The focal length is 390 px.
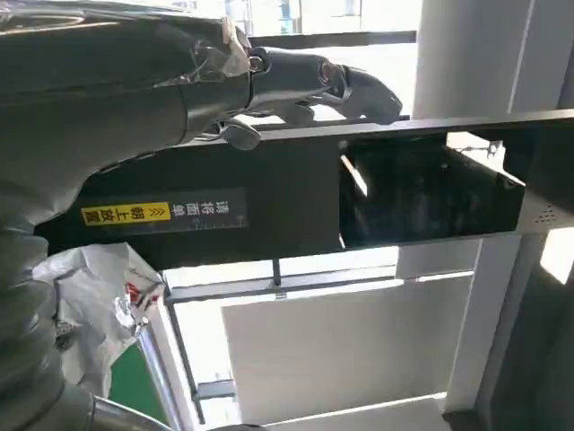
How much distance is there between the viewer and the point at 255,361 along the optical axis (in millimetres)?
2671

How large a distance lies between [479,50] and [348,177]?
6.264 ft

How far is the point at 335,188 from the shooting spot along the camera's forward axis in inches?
16.30

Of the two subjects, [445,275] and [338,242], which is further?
[445,275]

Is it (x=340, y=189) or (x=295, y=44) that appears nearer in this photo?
(x=340, y=189)

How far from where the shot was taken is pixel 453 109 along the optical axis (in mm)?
2049

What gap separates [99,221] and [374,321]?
2.551m

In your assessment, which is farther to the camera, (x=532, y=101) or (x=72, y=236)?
(x=532, y=101)

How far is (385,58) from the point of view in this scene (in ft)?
7.115

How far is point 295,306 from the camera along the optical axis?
255.4cm

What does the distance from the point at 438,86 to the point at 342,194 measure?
184.7 centimetres

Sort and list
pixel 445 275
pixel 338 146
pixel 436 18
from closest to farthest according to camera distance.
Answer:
pixel 338 146
pixel 436 18
pixel 445 275

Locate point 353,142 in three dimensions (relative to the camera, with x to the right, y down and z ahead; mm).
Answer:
(68, -74, 394)

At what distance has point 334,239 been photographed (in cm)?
44.0

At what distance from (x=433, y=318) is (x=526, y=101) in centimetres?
158.0

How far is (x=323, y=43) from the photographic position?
2.088 m

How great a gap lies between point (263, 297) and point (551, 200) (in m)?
2.184

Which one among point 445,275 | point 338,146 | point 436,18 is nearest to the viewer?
point 338,146

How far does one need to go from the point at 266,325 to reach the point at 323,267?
1.772 ft

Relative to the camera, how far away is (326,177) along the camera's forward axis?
0.408m

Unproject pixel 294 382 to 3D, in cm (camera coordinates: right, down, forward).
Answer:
(5.7, 121.1, 279.7)

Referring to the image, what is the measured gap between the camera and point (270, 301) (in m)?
2.510

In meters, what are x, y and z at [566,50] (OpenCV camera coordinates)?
(1.371, -0.808, 1.842)
